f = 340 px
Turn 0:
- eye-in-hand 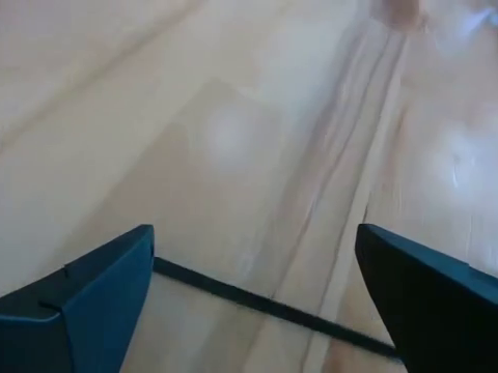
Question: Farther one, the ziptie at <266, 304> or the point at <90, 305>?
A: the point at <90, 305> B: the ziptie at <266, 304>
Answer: B

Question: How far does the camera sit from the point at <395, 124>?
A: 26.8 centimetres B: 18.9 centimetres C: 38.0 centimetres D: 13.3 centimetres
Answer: B

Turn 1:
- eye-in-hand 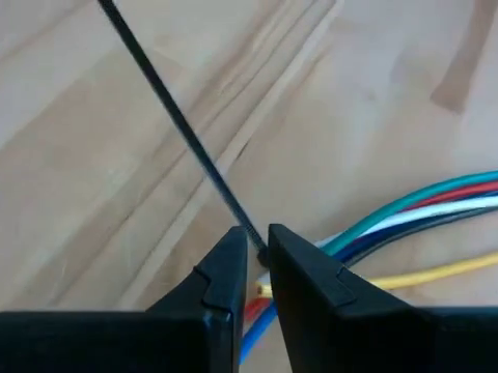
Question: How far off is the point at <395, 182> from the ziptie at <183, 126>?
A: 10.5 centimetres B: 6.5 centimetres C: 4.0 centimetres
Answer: A

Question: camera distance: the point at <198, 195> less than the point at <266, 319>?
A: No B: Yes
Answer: A

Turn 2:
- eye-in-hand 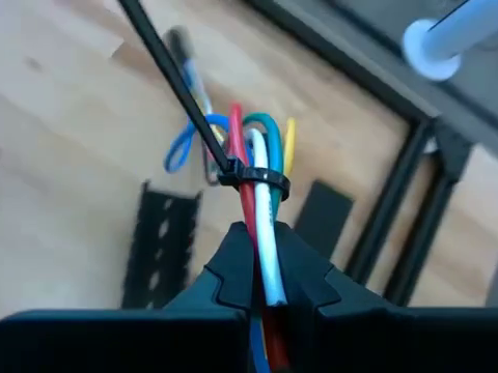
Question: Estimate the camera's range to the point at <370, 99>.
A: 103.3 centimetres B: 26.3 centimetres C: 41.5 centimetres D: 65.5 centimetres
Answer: C

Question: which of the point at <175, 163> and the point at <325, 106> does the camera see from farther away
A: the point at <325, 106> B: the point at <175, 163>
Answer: A

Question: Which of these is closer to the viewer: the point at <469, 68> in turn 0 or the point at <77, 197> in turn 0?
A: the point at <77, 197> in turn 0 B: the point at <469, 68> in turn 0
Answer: A

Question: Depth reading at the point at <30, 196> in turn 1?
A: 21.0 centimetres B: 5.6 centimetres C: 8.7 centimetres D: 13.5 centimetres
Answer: D

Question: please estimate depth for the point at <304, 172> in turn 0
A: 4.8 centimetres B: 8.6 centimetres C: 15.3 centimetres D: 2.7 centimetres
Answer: C

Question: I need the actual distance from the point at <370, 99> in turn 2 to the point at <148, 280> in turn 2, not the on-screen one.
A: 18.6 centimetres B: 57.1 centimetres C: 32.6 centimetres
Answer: C

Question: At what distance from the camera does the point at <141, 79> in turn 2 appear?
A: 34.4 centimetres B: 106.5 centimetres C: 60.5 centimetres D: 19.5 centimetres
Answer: A

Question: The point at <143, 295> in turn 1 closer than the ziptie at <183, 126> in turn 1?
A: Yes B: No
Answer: A

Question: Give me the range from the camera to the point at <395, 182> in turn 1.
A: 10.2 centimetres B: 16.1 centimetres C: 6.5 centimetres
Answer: B

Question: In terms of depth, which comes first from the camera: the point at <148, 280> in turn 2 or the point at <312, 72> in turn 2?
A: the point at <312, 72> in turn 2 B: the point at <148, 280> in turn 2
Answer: B

